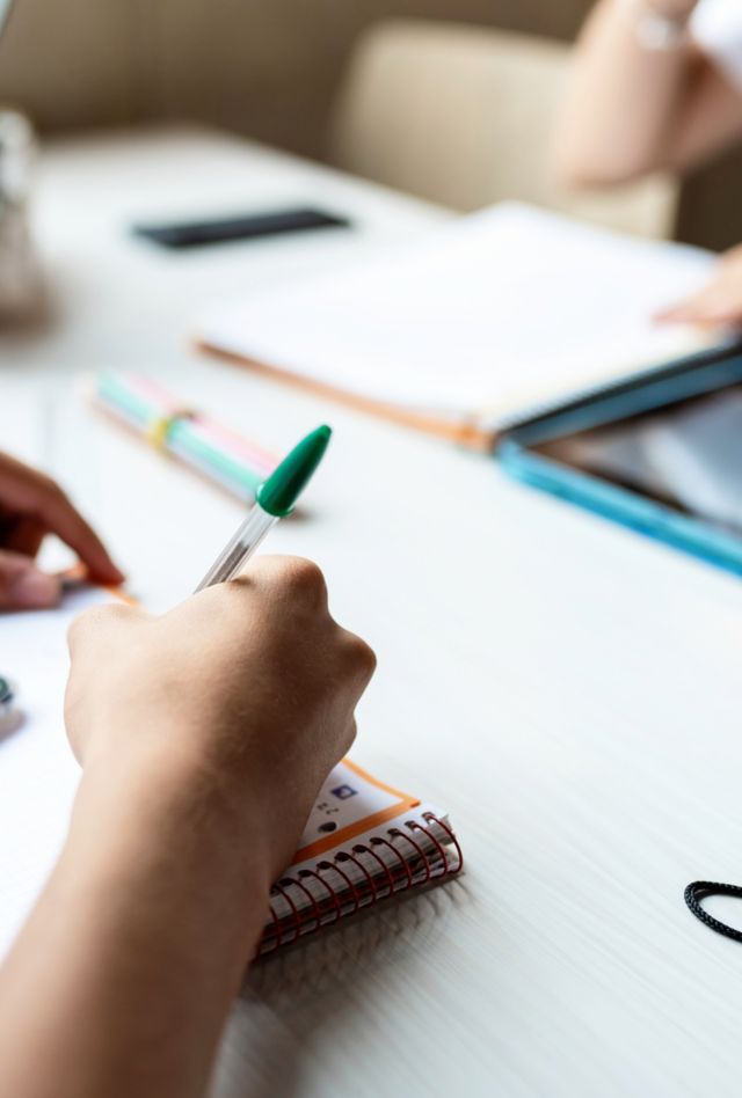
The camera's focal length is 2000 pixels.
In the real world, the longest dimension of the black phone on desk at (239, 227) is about 15.4 cm.
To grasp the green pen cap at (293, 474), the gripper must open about 1.3 cm.
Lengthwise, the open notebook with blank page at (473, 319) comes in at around 30.0 cm.
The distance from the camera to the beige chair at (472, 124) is 180.7 cm.
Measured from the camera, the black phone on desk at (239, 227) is 145.0 cm away.
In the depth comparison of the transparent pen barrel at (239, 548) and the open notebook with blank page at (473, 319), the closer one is the transparent pen barrel.
